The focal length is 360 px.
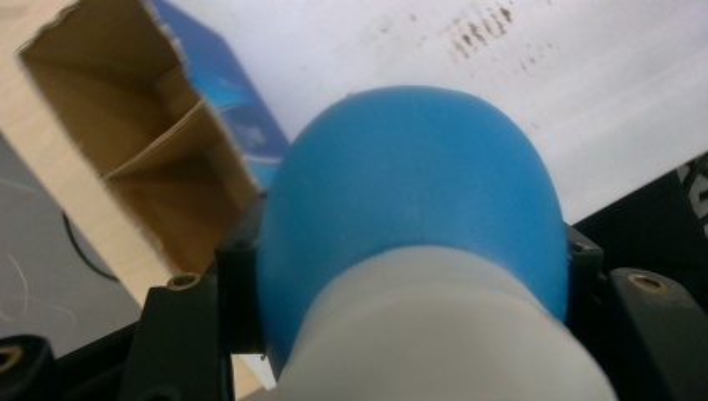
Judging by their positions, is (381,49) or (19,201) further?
(19,201)

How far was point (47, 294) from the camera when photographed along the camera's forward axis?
122.0 cm

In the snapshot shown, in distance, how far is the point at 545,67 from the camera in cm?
38.0

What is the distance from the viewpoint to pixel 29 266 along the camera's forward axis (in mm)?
1202

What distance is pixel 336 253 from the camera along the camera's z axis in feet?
0.255

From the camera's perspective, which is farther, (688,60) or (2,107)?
(2,107)

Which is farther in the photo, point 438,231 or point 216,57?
point 216,57

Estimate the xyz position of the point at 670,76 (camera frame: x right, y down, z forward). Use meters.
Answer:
(0.329, -0.130, 0.375)

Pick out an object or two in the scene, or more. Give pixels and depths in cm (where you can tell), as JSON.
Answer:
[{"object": "blue bottle", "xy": [409, 191], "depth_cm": 7.9}, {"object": "box", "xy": [142, 141]}]

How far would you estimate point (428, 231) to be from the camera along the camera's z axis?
0.075 meters

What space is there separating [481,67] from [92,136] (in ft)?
1.196

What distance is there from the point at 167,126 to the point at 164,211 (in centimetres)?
13.1

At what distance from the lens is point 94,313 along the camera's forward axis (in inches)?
48.27

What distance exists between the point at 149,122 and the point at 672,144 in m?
0.547

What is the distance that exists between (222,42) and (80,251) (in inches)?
45.63

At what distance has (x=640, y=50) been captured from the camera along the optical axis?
0.371 meters

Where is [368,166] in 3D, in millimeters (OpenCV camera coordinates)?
(3, -8, 83)

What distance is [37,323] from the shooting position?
1.244 meters
